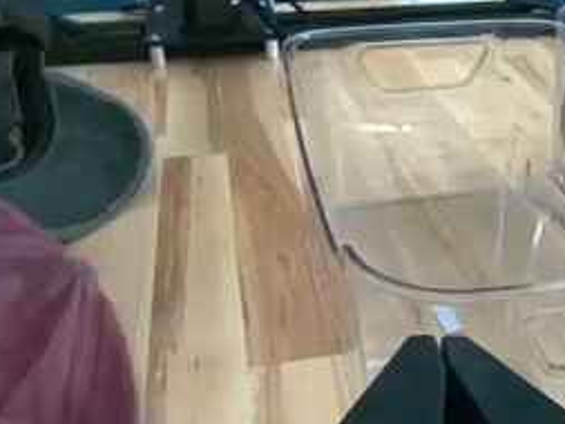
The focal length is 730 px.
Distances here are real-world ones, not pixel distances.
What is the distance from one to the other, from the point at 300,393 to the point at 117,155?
0.801 ft

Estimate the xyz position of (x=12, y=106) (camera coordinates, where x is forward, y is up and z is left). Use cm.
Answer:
(52.9, 7.3, 18.4)

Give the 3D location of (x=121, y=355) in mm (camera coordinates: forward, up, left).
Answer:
(297, -58, 63)

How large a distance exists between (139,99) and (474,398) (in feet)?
1.878

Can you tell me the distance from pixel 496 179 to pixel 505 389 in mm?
408

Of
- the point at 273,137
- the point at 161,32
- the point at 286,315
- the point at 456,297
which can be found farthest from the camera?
the point at 161,32

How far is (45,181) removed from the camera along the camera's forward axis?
47.2 cm

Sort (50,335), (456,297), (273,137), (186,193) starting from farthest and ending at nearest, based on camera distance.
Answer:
(273,137) > (186,193) > (50,335) > (456,297)

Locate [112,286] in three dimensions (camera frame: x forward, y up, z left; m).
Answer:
(0.391, -0.040, 0.087)

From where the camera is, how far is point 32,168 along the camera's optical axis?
1.592ft

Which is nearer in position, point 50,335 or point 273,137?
point 50,335

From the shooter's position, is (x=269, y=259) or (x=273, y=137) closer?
(x=269, y=259)

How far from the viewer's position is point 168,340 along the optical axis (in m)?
0.348

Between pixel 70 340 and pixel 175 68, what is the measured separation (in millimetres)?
436

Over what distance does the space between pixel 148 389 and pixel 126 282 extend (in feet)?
0.286

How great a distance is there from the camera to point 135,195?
47.7 cm

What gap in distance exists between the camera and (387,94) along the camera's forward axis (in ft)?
2.005

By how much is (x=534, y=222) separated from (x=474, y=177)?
0.218ft

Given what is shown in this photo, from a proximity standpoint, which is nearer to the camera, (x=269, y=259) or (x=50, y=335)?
(x=50, y=335)

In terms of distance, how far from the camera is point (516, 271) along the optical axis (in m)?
0.377

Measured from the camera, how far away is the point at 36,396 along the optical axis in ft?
0.939

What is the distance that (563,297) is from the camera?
19.1 cm

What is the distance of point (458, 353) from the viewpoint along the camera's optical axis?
3.70 inches
